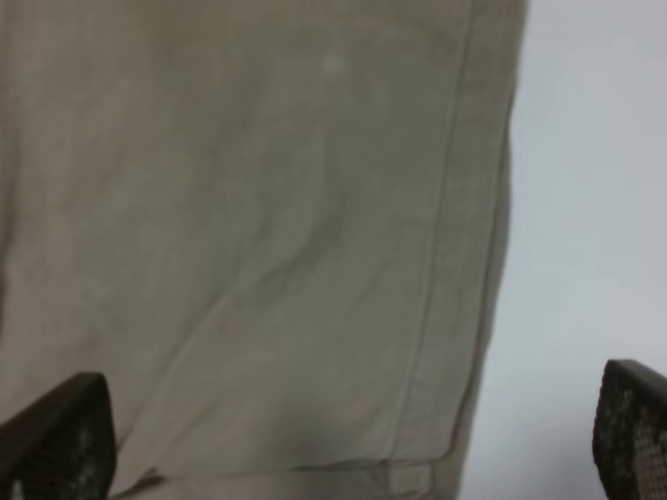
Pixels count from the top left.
**Question:** Work out how far pixel <257, 122> is from the camera's viewpoint. I need it in centimeters.
**Answer:** 25.1

**Question:** What's the distance to pixel <534, 382> from the camera position (centimeters)?
**Answer:** 28.6

**Question:** Work out how far pixel <129, 196> is from pixel <548, 198>. I need it in centimeters.
**Answer:** 17.6

**Question:** Say the depth of pixel <393, 301>. I need it in centimeters.
**Answer:** 27.0

**Question:** How far back from the lens is pixel <548, 198> (centimeters)?
**Answer:** 28.1

**Question:** Range to pixel <128, 475> (centimeters)?
**Answer:** 24.6

